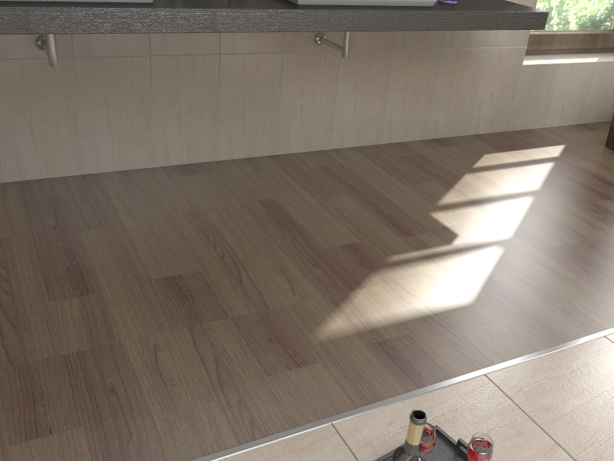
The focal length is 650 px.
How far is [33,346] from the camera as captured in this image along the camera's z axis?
5.91 ft

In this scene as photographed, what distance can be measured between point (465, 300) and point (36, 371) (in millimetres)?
1331

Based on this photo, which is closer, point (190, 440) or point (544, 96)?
point (190, 440)

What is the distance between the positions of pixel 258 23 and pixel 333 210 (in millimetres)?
808

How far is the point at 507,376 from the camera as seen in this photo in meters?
1.84

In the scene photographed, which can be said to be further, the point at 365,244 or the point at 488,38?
the point at 488,38

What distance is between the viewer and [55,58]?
232 cm

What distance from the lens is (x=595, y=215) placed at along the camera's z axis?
2.87 meters

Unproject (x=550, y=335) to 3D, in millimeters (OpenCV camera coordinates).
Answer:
(773, 333, 2031)

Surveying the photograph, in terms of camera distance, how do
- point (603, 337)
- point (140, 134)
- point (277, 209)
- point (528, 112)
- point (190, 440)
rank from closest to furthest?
point (190, 440) < point (603, 337) < point (277, 209) < point (140, 134) < point (528, 112)

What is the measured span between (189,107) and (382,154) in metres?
1.02

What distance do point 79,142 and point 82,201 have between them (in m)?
0.30

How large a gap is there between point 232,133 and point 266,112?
0.19m

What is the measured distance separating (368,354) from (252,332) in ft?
1.14

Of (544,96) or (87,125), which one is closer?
(87,125)

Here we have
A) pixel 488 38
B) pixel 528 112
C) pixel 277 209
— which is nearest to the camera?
pixel 277 209

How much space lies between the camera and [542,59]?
12.6 feet

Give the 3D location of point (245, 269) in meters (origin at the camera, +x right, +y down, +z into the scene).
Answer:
(-0.21, 0.13, 2.24)

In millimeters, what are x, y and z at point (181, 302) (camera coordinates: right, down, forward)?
(-392, 226, 2036)

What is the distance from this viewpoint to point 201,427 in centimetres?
158

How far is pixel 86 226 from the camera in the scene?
2423 millimetres

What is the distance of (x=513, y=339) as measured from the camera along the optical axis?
200cm

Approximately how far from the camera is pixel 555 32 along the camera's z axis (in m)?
3.90
